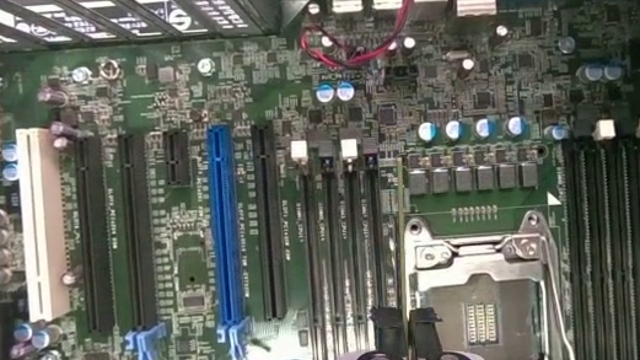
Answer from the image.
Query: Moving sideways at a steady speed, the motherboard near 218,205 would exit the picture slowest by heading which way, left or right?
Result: right
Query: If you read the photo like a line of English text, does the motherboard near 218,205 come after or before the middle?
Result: before
